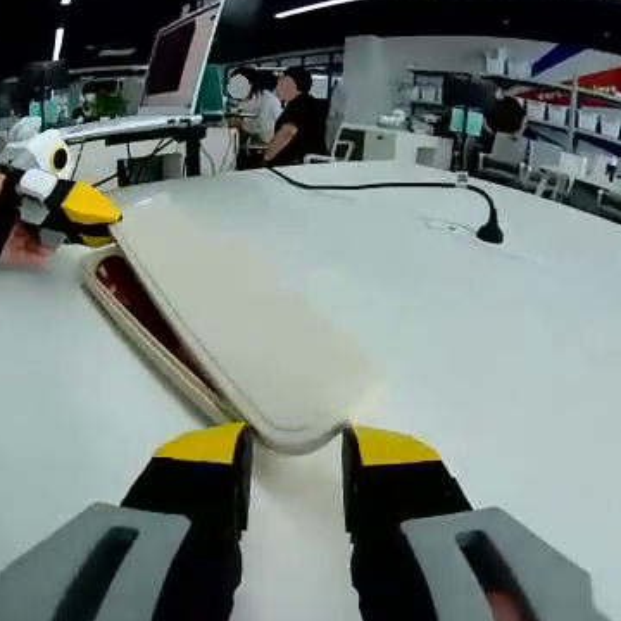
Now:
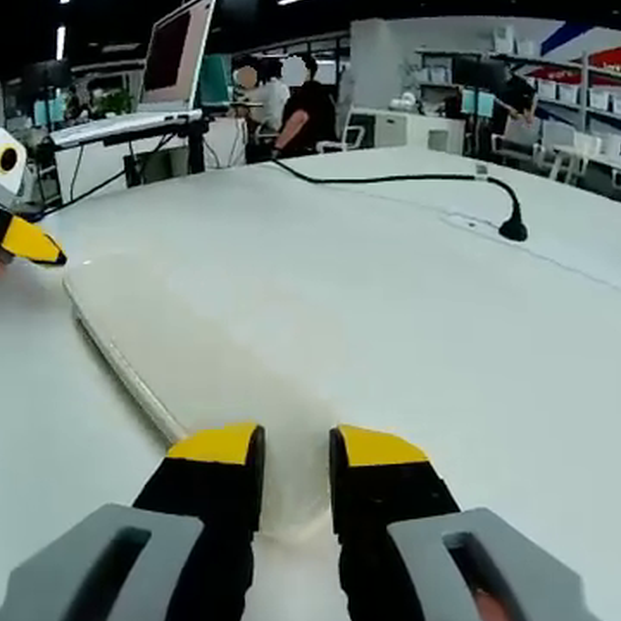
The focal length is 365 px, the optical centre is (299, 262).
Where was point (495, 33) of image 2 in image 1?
[487, 54]
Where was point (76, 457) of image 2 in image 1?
[93, 404]
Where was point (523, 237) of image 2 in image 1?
[499, 240]
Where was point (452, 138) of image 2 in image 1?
[440, 156]
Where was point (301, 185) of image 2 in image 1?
[293, 190]
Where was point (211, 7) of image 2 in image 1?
[216, 18]
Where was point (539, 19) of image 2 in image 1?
[531, 41]
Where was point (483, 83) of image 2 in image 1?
[473, 102]
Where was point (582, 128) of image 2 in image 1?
[569, 148]
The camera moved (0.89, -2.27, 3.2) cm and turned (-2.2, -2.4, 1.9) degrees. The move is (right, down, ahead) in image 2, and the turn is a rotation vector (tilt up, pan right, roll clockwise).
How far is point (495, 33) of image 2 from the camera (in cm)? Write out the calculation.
Match in image 1: (487, 54)
Lens distortion: too large to triangulate
Depth by eye ≈ 365.9 cm
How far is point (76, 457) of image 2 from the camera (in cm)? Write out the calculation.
Match in image 1: (93, 404)
Lens distortion: too large to triangulate
Depth by eye ≈ 13.0 cm
